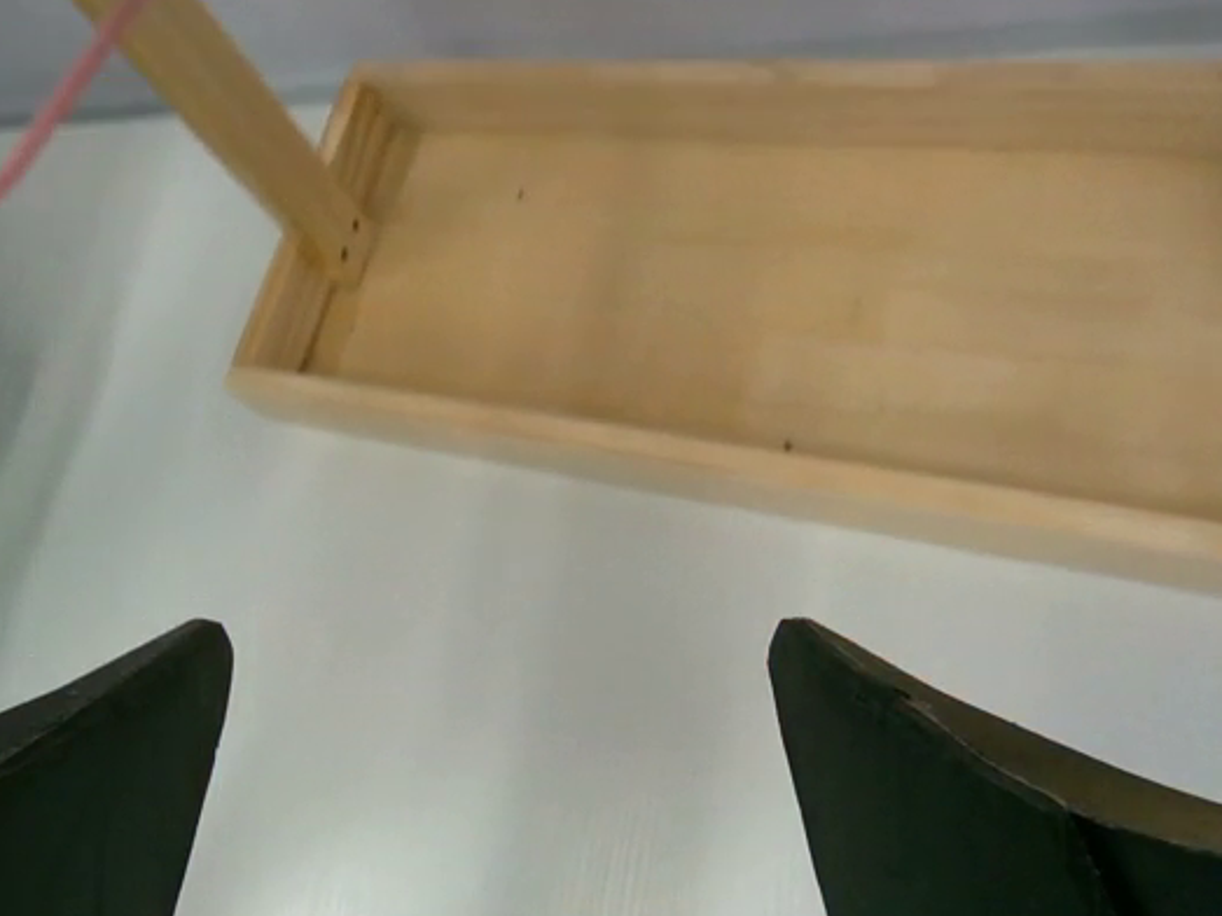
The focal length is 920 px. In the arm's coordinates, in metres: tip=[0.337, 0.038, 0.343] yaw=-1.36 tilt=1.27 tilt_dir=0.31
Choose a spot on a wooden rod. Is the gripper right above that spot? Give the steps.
Wooden rod: at (181, 50)
Where the gripper would land: (716, 801)
Offset right in the image ≈ -0.203 m
Offset up in the image ≈ 0.330 m
Image right, in the arm's axes = (cos(yaw), sin(yaw)) = (cos(-1.36), sin(-1.36)) = (0.209, -0.978)
Image up, in the arm's axes = (-sin(yaw), cos(yaw)) = (0.978, 0.209)
Move = offset right × image right + offset up × image up = -0.203 × (0.209, -0.978) + 0.330 × (0.978, 0.209) = (0.280, 0.268) m
Target = tip + move = (0.337, 0.038) + (0.280, 0.268) = (0.617, 0.306) m
Distance to move = √(0.280² + 0.268²) = 0.388 m
Lined up (within 0.02 m)? 0.388 ≥ 0.02, so no
